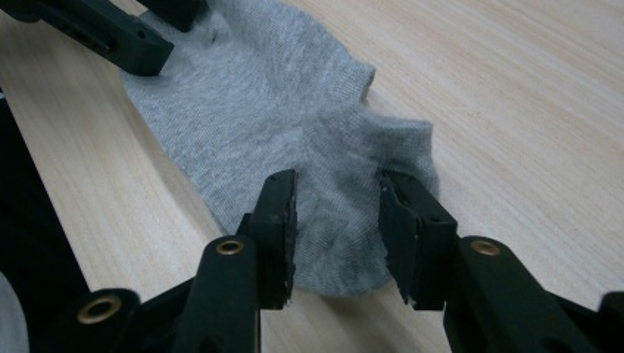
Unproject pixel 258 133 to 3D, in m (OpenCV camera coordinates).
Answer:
(-0.020, -0.016, 0.119)

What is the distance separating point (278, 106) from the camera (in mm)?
123

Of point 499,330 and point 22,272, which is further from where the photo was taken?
point 22,272

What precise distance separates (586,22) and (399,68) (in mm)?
88

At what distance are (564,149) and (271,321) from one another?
0.418 feet

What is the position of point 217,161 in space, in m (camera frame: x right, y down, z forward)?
(-0.034, -0.005, 0.115)

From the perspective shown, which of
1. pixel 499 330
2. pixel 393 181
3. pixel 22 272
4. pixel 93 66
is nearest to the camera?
pixel 499 330

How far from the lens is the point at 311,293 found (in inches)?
3.97

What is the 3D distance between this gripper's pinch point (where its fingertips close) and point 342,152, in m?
0.021

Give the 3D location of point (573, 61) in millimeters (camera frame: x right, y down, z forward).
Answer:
(114, -50, 138)

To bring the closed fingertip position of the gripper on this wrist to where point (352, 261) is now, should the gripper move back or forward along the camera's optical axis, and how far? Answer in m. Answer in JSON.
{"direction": "back", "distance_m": 0.020}

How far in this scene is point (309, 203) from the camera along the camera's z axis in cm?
9.8

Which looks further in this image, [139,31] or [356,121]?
[139,31]

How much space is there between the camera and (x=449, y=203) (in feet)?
0.390

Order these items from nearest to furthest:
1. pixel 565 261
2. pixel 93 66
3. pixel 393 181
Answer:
pixel 393 181
pixel 565 261
pixel 93 66

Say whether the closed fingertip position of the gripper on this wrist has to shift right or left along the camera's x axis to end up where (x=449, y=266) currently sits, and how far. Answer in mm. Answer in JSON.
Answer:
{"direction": "right", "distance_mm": 21}

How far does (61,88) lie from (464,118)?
0.645ft

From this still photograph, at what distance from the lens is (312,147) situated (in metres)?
0.103

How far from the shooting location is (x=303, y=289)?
0.324 feet

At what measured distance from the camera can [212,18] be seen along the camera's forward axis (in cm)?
14.7

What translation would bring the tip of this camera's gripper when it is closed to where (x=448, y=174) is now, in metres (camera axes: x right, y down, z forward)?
(0.044, -0.007, 0.011)

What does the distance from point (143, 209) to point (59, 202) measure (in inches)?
1.57

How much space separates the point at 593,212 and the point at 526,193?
0.022m

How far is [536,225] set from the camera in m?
0.112

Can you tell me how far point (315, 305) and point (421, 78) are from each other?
4.16 inches

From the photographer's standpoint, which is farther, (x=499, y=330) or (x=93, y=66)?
(x=93, y=66)

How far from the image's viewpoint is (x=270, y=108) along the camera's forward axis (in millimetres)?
124
